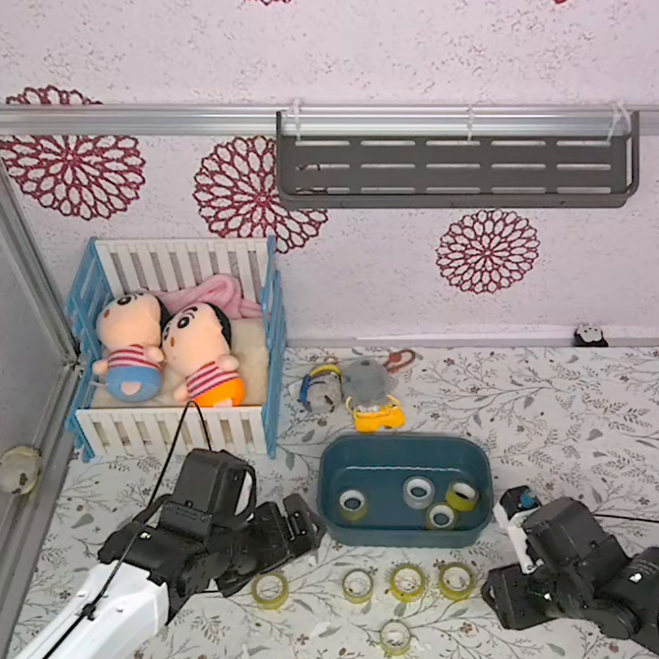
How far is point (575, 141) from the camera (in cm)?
99.4
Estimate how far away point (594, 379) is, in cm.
120.0
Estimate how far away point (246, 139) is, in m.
0.996
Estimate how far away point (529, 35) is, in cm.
88.7
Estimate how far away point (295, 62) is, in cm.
91.0
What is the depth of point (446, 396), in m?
1.174
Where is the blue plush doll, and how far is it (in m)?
(131, 325), 1.074 m
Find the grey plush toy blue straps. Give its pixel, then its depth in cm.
(322, 388), 111.0 cm
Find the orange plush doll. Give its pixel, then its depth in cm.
(197, 338), 104.7 cm
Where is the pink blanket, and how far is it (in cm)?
(225, 291), 112.6 cm
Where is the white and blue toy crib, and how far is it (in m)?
(183, 340), 1.047 m
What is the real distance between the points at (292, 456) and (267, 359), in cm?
15.7
